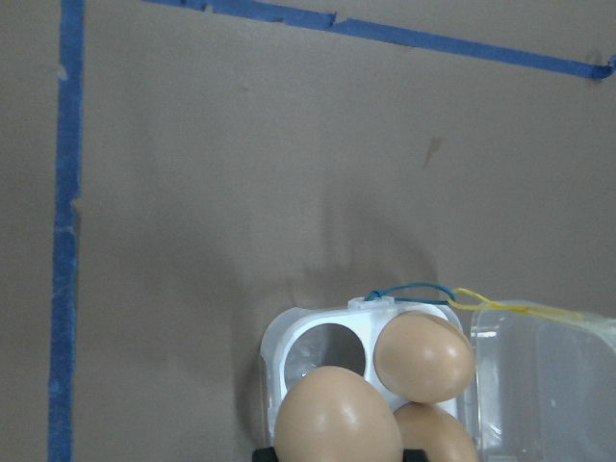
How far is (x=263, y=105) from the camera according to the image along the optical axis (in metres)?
0.237

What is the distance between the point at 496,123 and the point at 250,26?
0.166 m

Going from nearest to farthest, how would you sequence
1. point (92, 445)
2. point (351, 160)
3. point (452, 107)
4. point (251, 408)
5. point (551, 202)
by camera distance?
point (92, 445) < point (251, 408) < point (351, 160) < point (452, 107) < point (551, 202)

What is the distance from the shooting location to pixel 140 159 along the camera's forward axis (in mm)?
215

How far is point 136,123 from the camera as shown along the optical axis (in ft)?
0.704

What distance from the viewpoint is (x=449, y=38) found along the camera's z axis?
279 mm

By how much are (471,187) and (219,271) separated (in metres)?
0.165

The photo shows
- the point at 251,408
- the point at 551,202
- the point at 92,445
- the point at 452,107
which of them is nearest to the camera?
the point at 92,445

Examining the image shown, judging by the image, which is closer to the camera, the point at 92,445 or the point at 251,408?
the point at 92,445

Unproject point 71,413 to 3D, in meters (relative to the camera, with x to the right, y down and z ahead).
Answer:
(-0.107, 0.082, 0.203)

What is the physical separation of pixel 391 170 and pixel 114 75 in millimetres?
154

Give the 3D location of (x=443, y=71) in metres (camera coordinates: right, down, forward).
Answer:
(0.083, -0.100, 0.277)

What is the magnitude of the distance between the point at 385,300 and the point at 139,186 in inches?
5.24

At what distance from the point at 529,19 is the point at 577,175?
0.368ft

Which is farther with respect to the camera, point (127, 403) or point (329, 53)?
point (329, 53)

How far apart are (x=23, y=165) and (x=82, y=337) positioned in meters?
0.081

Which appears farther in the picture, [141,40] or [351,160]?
[351,160]

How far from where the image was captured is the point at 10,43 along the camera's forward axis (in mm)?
197

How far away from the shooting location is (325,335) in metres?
0.243

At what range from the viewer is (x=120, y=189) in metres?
0.212

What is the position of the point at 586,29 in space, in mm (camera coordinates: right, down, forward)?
(201, -148, 321)

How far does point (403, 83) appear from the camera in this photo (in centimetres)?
26.7

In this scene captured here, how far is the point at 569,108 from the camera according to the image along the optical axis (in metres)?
0.314
